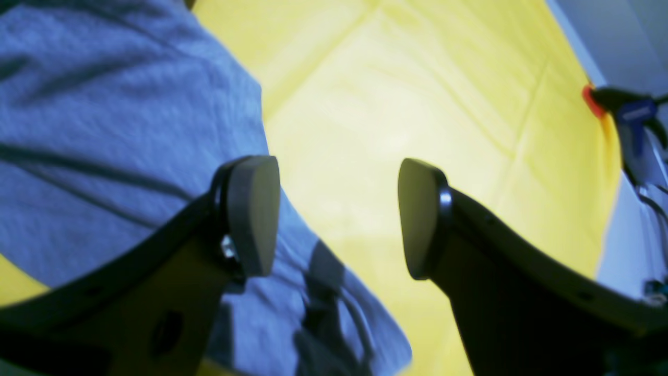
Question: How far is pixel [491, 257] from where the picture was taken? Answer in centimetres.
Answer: Approximately 6.7 cm.

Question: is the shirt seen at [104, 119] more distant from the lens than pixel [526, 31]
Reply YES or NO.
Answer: NO

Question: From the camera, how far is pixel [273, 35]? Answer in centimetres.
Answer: Roughly 23.1 cm from the viewpoint.

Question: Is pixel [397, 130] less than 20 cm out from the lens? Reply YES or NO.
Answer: NO

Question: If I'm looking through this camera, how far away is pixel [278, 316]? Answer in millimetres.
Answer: Somewhere near 186 mm.

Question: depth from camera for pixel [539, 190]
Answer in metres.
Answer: Pixel [539, 190] sits about 0.382 m away.

